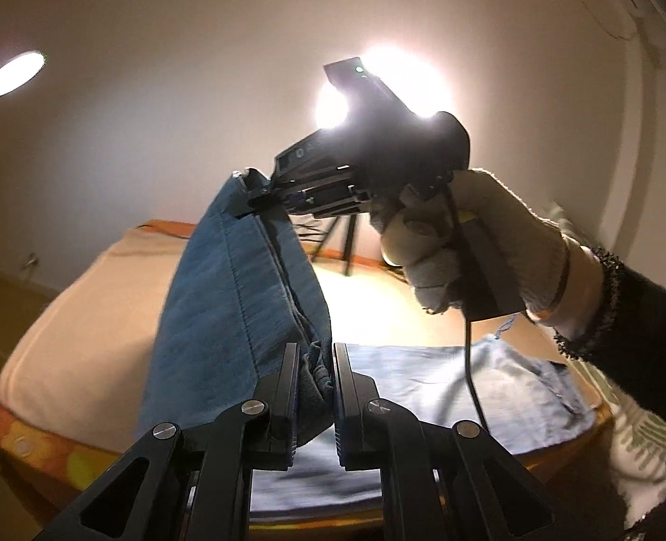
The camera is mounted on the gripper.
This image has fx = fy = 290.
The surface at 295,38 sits 49.2 centimeters from the camera.
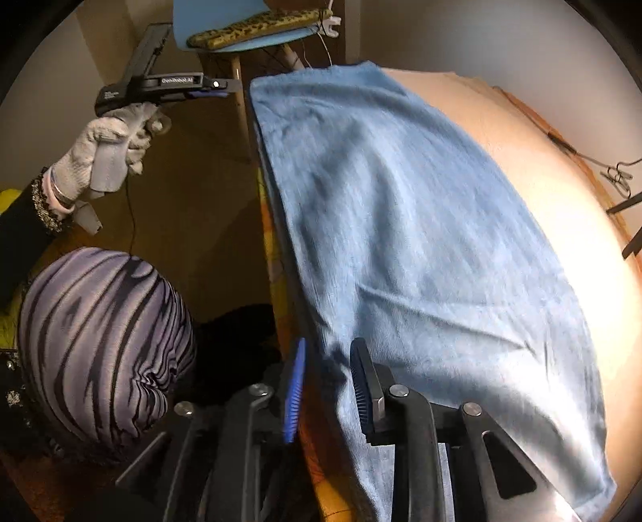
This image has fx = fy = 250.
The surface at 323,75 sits 30.8 centimeters from the camera.
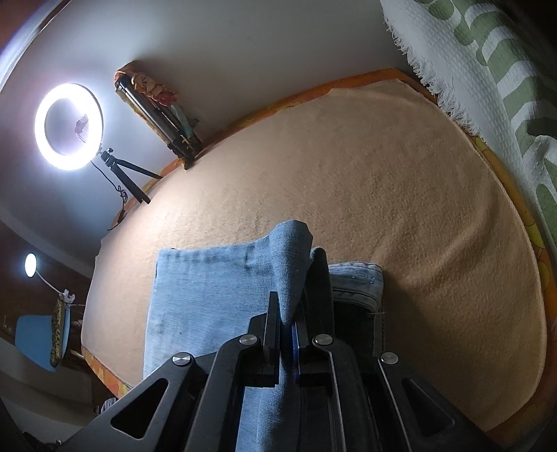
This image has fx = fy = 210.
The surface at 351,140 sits 25.7 centimeters from the camera.
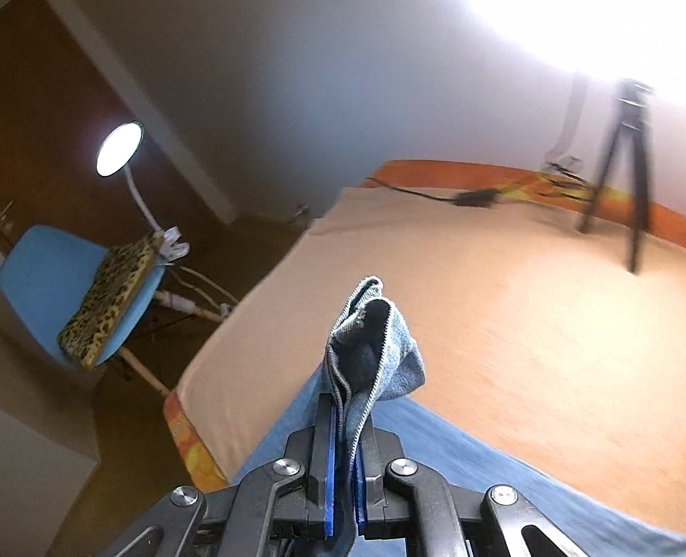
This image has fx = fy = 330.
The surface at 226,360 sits 44.3 centimeters from the camera.
